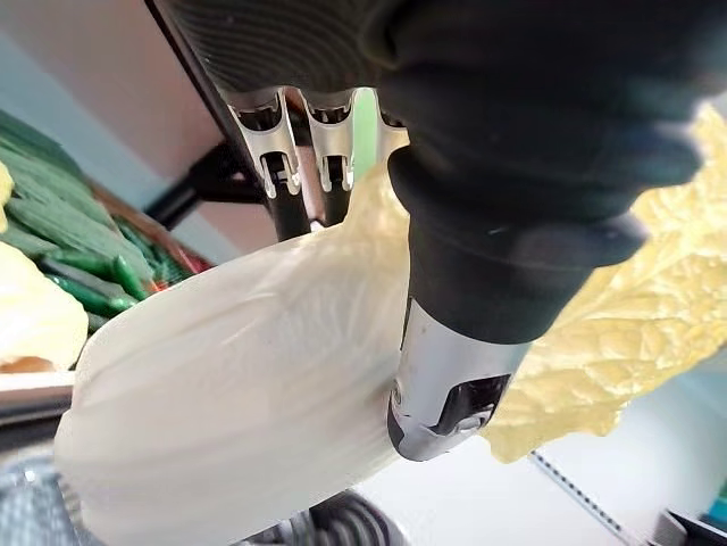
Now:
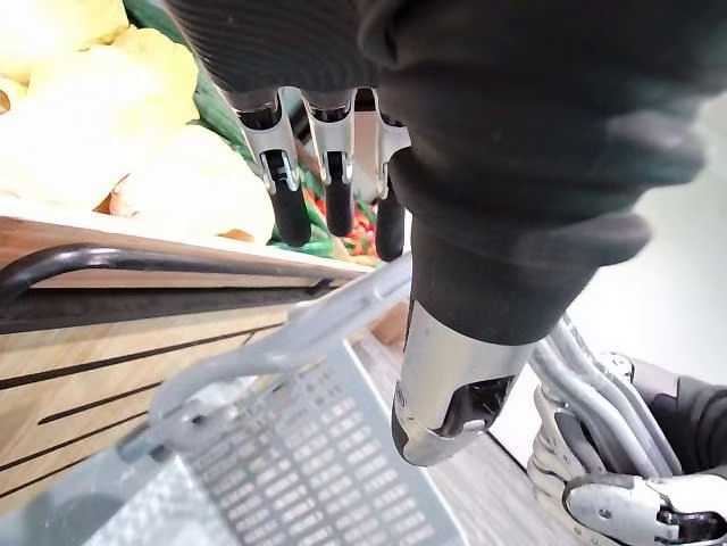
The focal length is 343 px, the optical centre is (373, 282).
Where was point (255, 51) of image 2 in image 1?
on the gripper
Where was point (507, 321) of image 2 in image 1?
on the gripper
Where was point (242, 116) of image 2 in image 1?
on the gripper
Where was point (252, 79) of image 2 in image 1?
on the gripper
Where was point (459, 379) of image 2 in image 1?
on the gripper
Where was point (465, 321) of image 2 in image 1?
on the gripper
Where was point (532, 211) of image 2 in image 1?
on the gripper
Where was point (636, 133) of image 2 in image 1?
on the gripper
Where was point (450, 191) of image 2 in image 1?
on the gripper
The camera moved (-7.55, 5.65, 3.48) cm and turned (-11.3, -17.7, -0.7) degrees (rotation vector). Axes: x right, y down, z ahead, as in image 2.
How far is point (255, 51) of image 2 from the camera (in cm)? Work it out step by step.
Match in image 1: it moves with the camera, so can't triangulate
Depth by eye ≈ 6.9 cm
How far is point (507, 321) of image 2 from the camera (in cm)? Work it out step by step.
Match in image 1: it moves with the camera, so can't triangulate
Depth by eye ≈ 6.5 cm
